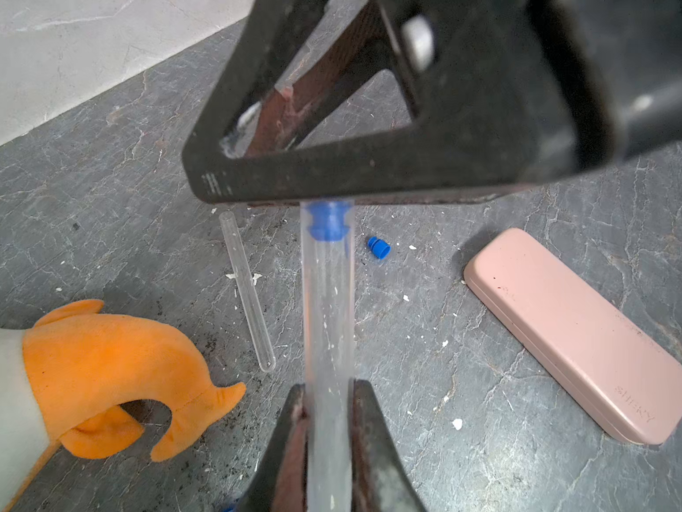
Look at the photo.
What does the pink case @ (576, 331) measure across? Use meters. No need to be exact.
~0.07 meters.
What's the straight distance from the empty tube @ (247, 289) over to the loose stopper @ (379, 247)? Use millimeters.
~130 millimeters.
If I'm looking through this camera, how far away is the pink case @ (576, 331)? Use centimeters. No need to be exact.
~23 centimeters.
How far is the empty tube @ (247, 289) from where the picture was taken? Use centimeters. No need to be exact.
~27 centimeters.
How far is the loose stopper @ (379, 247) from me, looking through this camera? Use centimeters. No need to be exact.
~29 centimeters.
